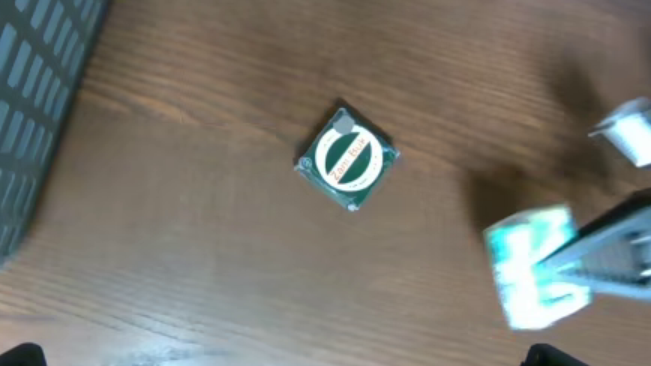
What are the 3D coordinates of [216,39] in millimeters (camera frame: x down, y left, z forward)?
(-126, 97, 429)

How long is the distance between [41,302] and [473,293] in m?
0.37

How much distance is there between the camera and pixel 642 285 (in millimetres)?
321

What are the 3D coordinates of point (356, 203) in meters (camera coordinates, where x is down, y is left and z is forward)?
(0.017, -0.024, 0.409)

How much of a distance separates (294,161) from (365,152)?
0.203 feet

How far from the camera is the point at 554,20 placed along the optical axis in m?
0.49

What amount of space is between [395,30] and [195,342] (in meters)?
0.33

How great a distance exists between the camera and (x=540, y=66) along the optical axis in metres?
0.48

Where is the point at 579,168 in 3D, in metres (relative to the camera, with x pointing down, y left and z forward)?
(-0.012, -0.233, 0.472)

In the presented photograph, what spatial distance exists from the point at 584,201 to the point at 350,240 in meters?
0.22

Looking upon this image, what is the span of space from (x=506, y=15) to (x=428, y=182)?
0.583ft

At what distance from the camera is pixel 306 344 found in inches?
16.14

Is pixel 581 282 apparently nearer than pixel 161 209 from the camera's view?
Yes

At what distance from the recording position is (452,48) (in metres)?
0.47

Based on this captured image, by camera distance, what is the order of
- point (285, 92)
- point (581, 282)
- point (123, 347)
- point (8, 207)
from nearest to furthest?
point (8, 207) → point (581, 282) → point (123, 347) → point (285, 92)

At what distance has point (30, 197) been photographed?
346 mm

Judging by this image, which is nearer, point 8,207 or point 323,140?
point 8,207

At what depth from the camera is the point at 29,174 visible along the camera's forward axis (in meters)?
0.33

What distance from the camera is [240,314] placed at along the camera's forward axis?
15.89 inches

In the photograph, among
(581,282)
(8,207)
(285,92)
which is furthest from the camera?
(285,92)

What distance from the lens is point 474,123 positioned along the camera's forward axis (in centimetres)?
46.0

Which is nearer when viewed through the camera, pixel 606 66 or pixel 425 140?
pixel 425 140

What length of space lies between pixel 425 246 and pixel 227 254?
0.17 m
